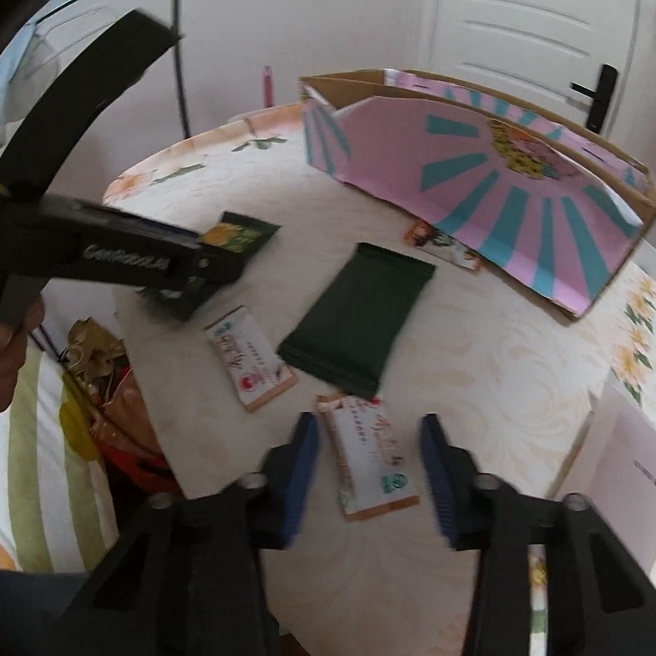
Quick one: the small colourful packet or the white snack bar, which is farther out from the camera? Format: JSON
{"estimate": "small colourful packet"}
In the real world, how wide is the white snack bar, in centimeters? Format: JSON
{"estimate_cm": 2.5}
